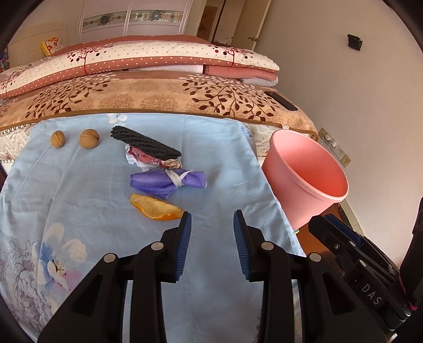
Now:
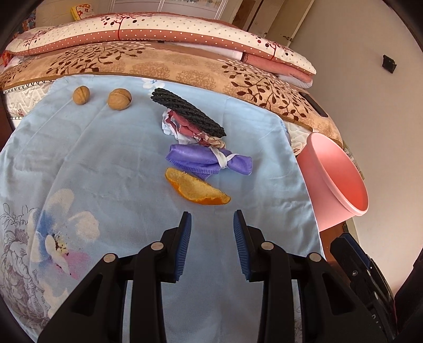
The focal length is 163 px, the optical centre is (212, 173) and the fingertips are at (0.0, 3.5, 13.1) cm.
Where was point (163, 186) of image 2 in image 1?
[132, 210]
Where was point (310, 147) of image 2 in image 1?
[273, 146]
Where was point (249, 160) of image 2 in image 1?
[202, 174]
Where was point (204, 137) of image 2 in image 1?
[160, 161]
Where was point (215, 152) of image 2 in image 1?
[169, 174]
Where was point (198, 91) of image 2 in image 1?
[157, 116]
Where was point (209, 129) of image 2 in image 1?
[158, 155]
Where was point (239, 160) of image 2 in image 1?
[193, 176]
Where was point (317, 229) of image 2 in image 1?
[288, 225]
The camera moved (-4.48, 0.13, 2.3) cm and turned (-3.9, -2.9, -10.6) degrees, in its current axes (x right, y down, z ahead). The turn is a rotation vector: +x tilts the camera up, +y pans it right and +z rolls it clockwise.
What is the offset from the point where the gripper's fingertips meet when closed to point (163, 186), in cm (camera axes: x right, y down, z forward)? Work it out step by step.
In image 1: (132, 210)
Lens distortion: too large to triangulate
Estimated depth ≈ 16.4 cm
Right of the camera = (x − centre x) × depth ÷ focal length = (163 − 212) × 16.4 ÷ 163 = -4.9 cm
Down from the camera = (y − centre y) × depth ÷ focal length = (186 − 173) × 16.4 ÷ 163 = 1.3 cm
From the fingertips = (right, down, depth) − fingertips = (-4.9, 1.3, 16.4) − (0.0, 3.5, 13.1) = (-4.9, -2.2, 3.3) cm
Would the fingertips close on that exact spot? no
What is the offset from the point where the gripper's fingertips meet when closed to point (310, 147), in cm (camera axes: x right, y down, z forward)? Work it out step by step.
In image 1: (273, 146)
Lens distortion: too large to triangulate
Estimated depth ≈ 26.3 cm
Right of the camera ≈ 18.5 cm
Down from the camera ≈ -5.0 cm
From the fingertips = (right, down, depth) − fingertips = (18.5, -5.0, 26.3) − (0.0, 3.5, 13.1) = (18.5, -8.5, 13.2) cm
Would the fingertips close on that exact spot? no
